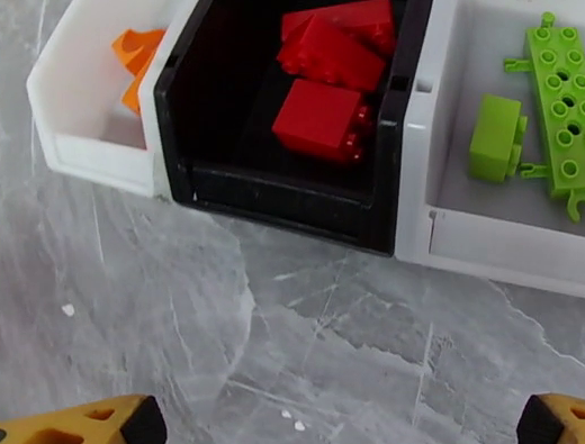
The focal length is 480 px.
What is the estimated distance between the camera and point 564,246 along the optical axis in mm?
167

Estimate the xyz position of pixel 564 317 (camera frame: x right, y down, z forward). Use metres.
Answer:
(0.129, 0.048, 0.196)

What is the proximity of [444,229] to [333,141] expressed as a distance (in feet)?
0.232

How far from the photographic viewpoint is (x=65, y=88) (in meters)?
0.283

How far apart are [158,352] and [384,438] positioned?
0.136m

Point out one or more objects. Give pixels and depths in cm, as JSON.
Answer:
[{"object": "small green block", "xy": [496, 137], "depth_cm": 19.9}, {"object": "long green plate", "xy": [561, 117], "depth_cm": 19.9}, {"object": "black bin", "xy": [269, 190], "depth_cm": 21.8}]

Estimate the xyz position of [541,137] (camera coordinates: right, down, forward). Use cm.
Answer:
(12.9, -4.3, 21.8)

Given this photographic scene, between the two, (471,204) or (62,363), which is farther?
(62,363)

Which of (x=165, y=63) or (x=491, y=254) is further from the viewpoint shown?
(x=165, y=63)

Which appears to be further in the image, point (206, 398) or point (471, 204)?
point (206, 398)

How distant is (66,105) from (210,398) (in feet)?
0.691

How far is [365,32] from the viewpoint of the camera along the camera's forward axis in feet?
0.785

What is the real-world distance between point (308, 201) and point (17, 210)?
0.272 m

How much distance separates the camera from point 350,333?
230 millimetres

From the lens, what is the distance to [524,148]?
22.1 cm

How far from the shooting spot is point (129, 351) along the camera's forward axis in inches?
10.57

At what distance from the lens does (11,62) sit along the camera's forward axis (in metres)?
0.420

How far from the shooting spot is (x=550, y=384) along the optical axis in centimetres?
18.9
